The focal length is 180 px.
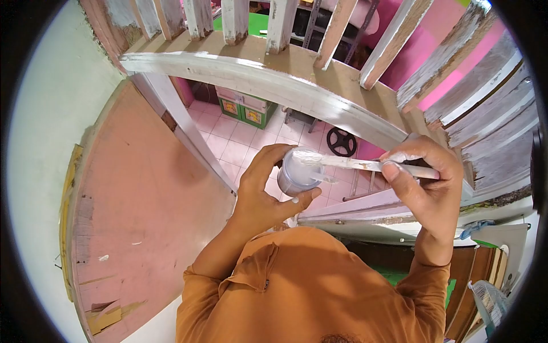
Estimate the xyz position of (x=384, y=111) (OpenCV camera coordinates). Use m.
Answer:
(0.143, -0.080, 0.194)

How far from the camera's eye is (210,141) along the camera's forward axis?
2228mm

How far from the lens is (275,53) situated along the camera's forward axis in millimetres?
199

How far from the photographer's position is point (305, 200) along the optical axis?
22.1 centimetres

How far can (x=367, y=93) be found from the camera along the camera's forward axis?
0.200 m

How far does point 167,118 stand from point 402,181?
24.52 inches

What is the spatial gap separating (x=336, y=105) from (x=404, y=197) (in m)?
0.133

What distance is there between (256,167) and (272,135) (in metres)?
2.277

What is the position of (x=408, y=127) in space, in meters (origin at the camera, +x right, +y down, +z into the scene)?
(0.184, -0.061, 0.191)

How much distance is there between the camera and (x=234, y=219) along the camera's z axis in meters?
0.254

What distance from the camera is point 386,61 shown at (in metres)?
0.144

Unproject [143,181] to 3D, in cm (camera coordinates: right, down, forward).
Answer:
(-37.9, 3.0, 39.0)

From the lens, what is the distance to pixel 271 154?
0.228 metres

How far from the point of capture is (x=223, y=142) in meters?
2.308

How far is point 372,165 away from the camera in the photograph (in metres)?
0.152

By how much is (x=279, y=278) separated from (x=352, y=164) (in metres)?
0.201
